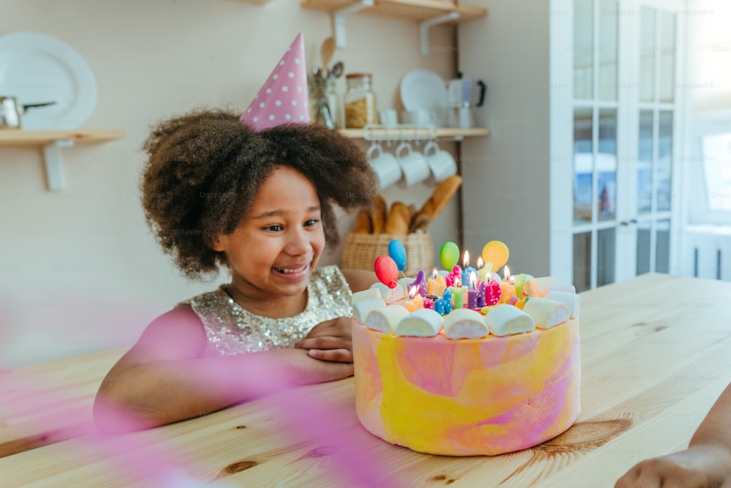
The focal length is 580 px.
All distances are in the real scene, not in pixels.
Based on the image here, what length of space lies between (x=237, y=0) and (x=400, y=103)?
2.18 ft

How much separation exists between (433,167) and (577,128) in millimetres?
552

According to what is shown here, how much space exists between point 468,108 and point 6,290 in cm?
156

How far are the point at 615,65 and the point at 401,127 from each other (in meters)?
0.90

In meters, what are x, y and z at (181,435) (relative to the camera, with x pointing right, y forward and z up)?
(-0.21, 0.66, -0.22)

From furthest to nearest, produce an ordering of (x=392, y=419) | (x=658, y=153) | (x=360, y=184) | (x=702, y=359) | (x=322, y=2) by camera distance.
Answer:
(x=658, y=153), (x=322, y=2), (x=360, y=184), (x=702, y=359), (x=392, y=419)

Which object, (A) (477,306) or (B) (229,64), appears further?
(B) (229,64)

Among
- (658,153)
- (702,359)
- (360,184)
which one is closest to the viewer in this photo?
(702,359)

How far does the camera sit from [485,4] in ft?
6.86

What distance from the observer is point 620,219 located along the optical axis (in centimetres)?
229

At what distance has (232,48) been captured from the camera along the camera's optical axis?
168cm

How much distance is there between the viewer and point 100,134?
1.33m

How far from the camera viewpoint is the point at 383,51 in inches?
79.3

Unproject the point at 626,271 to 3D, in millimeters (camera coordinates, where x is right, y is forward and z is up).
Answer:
(1047, 2344, -109)

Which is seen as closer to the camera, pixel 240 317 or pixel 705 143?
pixel 240 317

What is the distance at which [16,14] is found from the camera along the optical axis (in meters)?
1.35

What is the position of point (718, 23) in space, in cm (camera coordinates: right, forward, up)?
(151, 250, 94)

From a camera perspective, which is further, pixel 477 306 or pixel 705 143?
pixel 705 143

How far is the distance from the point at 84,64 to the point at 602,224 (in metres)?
1.81

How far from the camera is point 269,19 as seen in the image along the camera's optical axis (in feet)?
5.74

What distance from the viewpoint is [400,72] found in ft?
6.81

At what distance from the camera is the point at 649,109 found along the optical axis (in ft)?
7.65

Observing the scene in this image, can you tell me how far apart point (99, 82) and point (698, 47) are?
7.95ft
